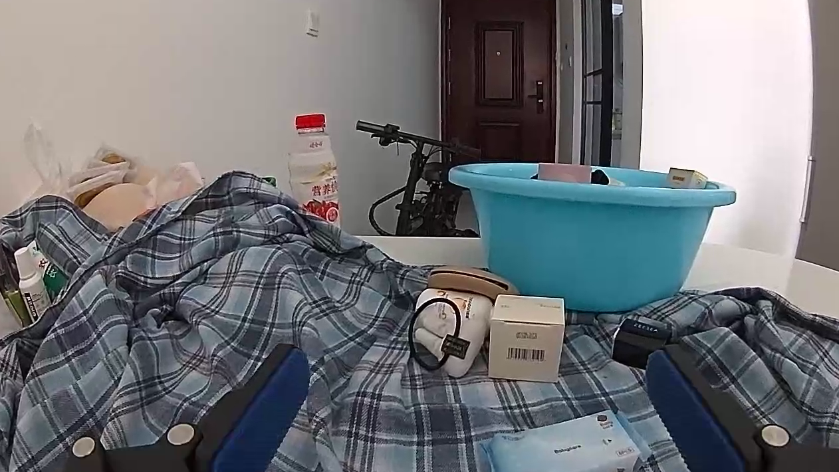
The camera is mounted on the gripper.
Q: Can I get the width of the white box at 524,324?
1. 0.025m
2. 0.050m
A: 2
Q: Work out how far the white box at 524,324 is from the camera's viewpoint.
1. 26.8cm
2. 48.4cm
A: 1
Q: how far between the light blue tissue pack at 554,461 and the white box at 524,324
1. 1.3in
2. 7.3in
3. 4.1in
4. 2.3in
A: 3
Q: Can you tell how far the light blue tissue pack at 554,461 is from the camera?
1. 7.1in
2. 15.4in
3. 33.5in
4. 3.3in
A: 1
